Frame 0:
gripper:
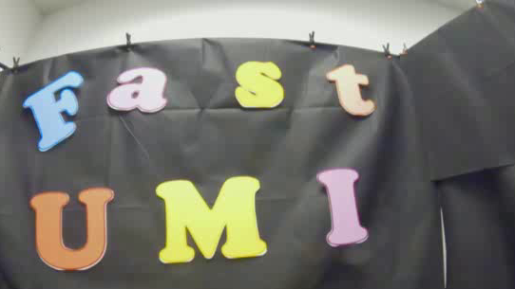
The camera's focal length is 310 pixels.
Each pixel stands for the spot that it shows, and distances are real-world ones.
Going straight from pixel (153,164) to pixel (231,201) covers 0.326m.
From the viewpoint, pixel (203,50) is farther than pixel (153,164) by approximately 0.252m.
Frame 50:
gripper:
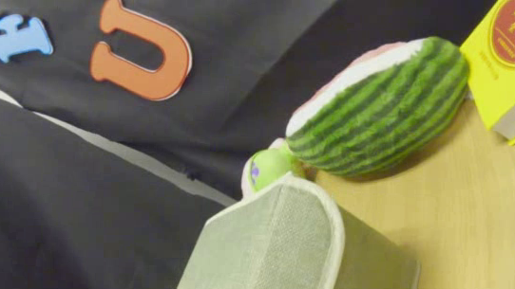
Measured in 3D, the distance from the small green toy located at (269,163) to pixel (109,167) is 0.733m.
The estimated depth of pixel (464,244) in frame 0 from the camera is 0.862m.
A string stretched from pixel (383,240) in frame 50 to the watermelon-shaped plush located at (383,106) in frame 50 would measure 0.178m.
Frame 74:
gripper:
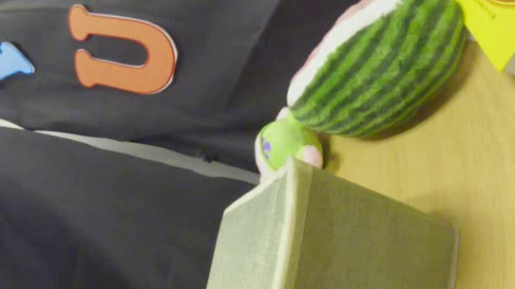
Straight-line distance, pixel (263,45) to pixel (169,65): 0.246m.
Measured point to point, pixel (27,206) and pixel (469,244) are 1.299m apart.
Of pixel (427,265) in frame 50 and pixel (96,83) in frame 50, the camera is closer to pixel (427,265) in frame 50.
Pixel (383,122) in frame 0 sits 1.212m from the camera.
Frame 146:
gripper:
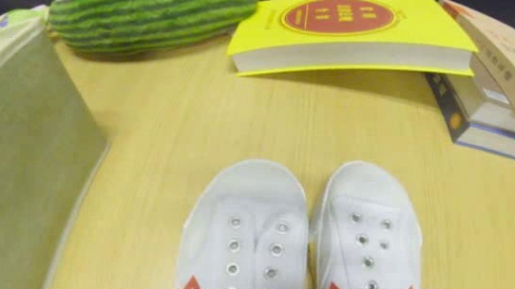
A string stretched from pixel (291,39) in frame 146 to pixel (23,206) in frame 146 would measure 0.305m.
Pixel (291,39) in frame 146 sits 0.324m from the camera.
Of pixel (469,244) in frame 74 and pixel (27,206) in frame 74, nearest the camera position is pixel (469,244) in frame 74.
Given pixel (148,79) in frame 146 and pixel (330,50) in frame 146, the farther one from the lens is pixel (148,79) in frame 146.
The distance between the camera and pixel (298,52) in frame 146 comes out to 0.321m.
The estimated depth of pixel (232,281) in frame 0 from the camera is 0.919m.
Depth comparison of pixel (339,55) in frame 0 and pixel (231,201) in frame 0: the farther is pixel (339,55) in frame 0.
